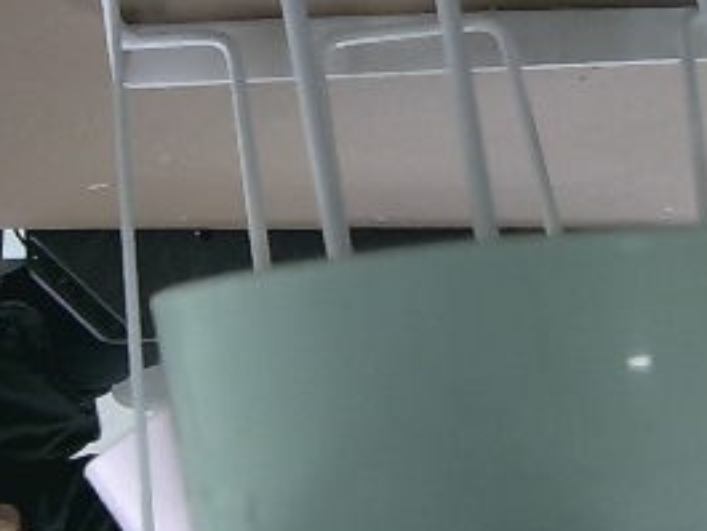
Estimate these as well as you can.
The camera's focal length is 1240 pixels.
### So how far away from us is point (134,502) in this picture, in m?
Point (134,502) sits about 0.242 metres away.

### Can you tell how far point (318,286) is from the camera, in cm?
12.0 centimetres or so.

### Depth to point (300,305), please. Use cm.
I'd say 12.1 centimetres.

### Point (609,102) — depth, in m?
About 0.397 metres.

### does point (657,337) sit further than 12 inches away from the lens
no

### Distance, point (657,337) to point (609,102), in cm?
Close to 28.9 centimetres.

